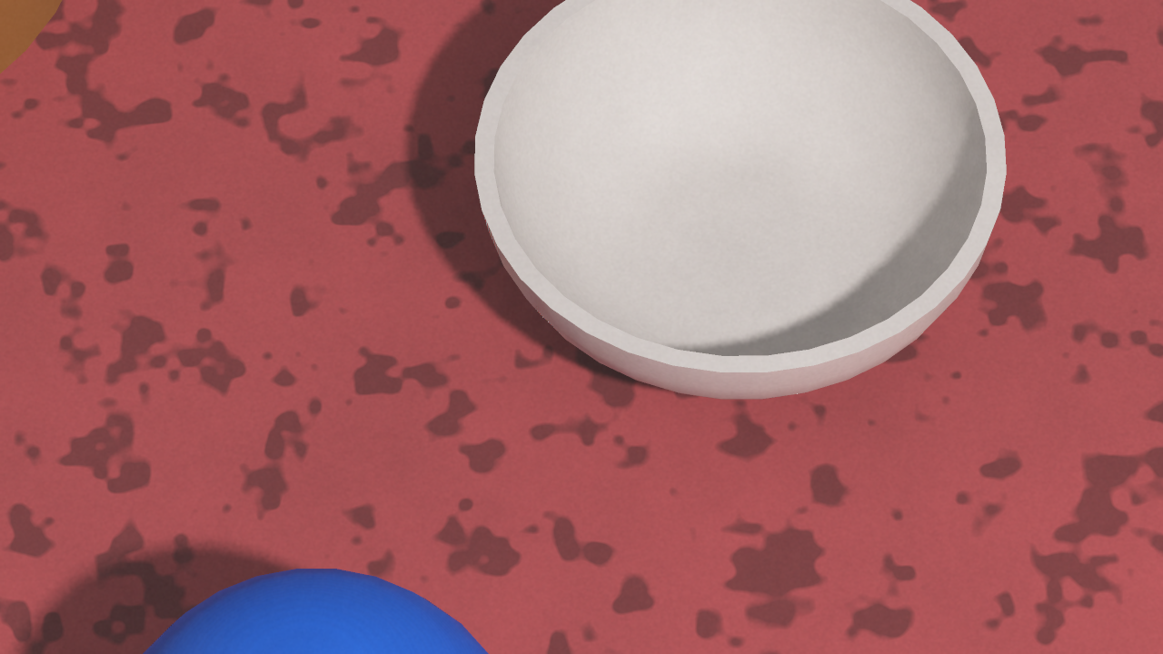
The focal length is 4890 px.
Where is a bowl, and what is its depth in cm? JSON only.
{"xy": [740, 184], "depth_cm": 78.2}
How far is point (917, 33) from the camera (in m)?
0.770
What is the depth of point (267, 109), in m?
0.797
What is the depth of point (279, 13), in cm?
80.8
